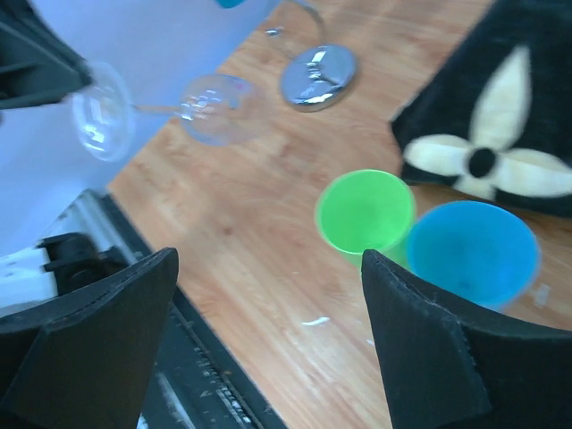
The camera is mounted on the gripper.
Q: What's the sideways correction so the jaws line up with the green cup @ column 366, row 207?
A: Right 9.3 cm.
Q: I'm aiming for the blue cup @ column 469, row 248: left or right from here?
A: Right.
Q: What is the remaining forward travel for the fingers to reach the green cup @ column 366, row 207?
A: 15.5 cm.
